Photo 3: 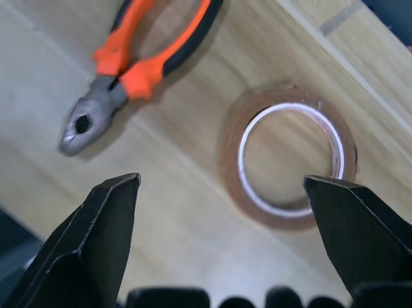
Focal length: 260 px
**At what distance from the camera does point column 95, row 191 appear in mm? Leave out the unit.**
77

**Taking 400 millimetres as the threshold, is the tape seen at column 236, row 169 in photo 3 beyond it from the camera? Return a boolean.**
false

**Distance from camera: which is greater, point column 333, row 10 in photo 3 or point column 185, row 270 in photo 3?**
point column 333, row 10 in photo 3

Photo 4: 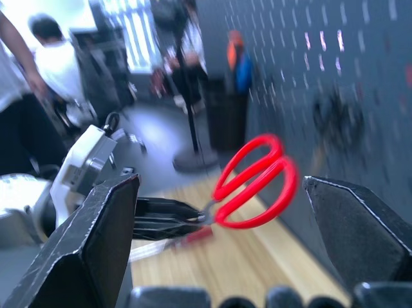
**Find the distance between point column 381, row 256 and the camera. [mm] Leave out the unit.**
65

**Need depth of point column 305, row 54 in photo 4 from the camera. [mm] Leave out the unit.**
278

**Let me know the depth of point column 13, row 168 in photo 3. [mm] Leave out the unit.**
153

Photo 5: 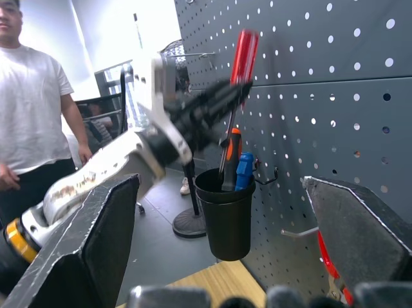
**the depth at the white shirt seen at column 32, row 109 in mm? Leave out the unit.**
1116

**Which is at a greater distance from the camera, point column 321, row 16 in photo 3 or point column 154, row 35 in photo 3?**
point column 321, row 16 in photo 3

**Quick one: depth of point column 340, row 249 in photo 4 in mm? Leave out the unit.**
83

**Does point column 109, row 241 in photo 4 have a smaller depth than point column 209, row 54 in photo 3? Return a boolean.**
true

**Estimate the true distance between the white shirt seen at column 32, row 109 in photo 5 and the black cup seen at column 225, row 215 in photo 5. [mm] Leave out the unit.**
1144

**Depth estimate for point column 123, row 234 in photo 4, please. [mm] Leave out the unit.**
81

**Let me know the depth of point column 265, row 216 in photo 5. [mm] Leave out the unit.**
418

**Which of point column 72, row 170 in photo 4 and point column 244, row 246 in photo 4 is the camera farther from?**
point column 244, row 246 in photo 4

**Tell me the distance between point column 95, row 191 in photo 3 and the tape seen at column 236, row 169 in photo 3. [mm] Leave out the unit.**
117

